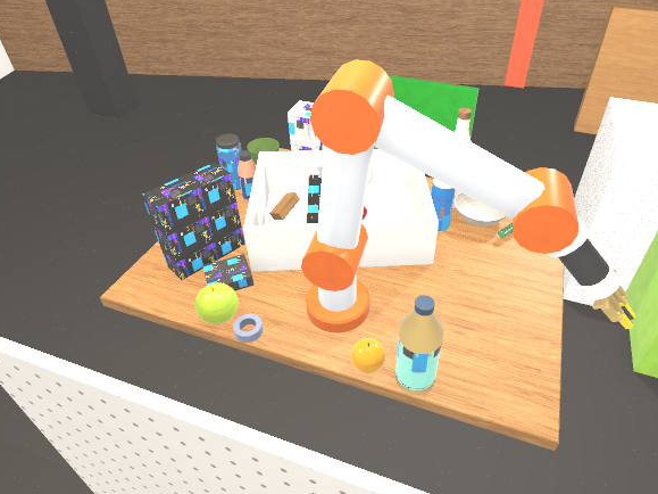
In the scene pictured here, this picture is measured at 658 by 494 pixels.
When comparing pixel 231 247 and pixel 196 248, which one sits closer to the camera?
pixel 196 248

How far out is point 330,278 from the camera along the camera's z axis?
83.2 centimetres

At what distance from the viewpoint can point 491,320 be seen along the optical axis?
922 mm

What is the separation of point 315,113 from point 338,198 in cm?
15.1

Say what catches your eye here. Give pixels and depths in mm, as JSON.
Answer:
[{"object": "block", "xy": [284, 206], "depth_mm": 1155}, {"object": "bottle", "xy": [418, 347], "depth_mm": 727}, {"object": "can", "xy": [442, 203], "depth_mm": 1060}]

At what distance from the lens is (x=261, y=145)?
4.394 feet

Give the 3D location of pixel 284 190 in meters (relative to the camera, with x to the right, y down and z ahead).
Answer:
(-0.117, -0.152, 1.259)

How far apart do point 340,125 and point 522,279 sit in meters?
0.596

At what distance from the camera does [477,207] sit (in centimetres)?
117.9

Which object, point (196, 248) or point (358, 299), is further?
point (196, 248)

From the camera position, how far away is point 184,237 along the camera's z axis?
989mm

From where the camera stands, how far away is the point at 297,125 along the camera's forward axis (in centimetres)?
122.2

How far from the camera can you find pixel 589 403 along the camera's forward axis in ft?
5.673

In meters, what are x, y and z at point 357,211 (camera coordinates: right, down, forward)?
(0.046, -0.059, 0.756)

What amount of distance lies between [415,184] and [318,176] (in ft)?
0.793

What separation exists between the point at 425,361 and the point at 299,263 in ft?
1.276

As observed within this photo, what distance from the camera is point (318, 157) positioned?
1.190m

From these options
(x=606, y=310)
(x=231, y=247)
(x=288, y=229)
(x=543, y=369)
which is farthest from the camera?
(x=231, y=247)
